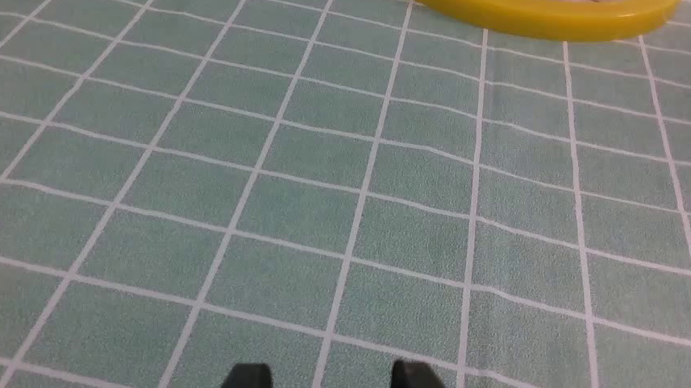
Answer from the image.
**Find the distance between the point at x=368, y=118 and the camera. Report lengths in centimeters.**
38.0 centimeters

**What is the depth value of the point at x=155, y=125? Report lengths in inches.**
13.8 inches

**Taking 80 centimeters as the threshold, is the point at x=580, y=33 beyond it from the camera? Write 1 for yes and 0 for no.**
0

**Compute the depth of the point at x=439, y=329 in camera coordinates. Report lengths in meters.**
0.282 meters

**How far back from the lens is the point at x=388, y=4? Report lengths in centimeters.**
47.6 centimeters

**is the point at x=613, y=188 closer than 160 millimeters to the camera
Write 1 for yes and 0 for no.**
0

